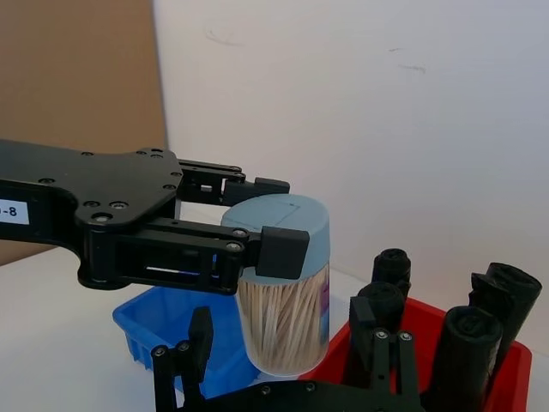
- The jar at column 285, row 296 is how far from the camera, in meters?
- 0.144m.
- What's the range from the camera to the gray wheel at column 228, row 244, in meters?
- Gray wheel not found.
